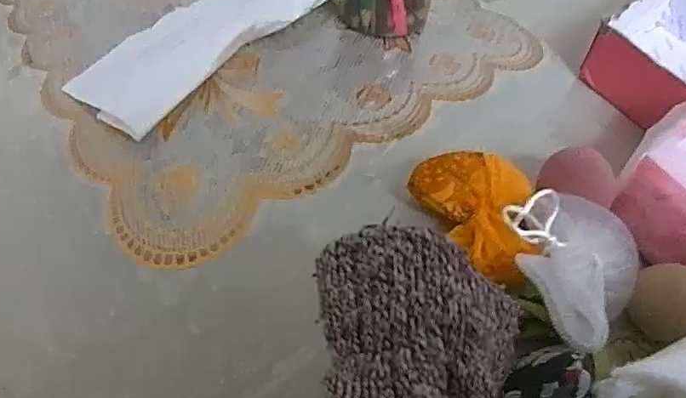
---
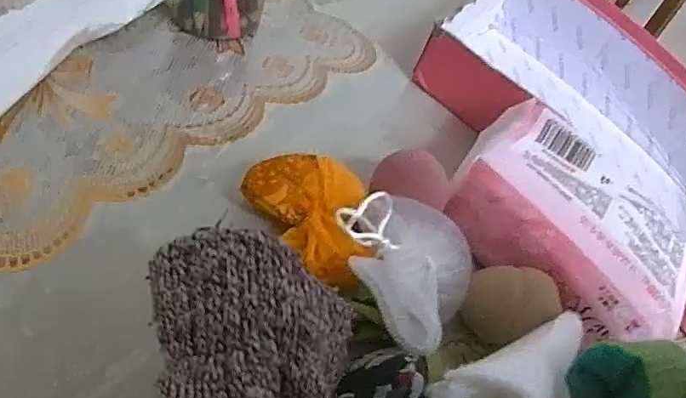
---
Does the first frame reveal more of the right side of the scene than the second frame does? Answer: No.
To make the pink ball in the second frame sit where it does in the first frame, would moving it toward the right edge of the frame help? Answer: Yes.
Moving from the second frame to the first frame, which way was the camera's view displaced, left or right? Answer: Left.
